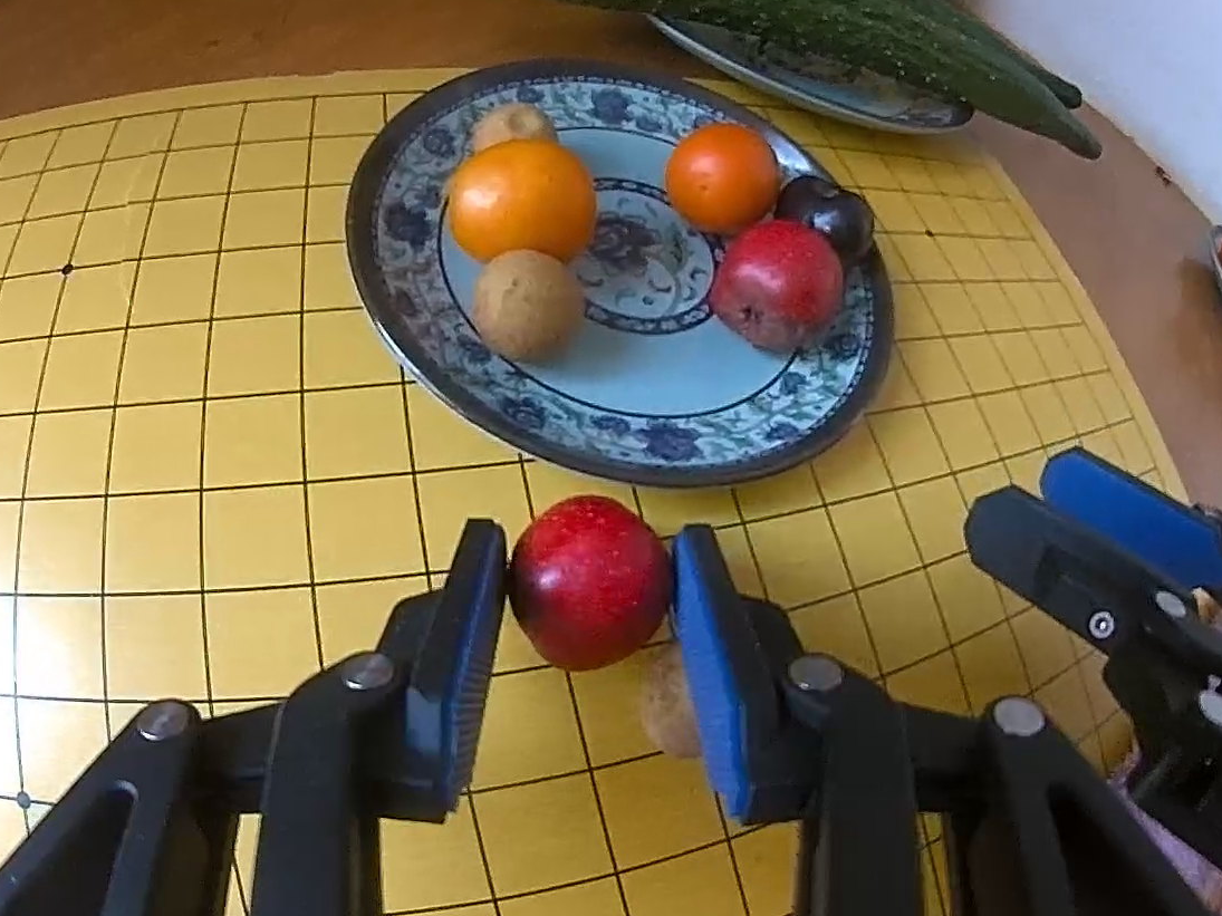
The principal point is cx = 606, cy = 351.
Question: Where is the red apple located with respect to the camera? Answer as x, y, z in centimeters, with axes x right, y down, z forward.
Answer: (0.1, 3.6, 10.8)

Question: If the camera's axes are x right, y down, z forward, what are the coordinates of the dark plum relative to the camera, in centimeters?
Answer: (6.5, -4.0, 17.4)

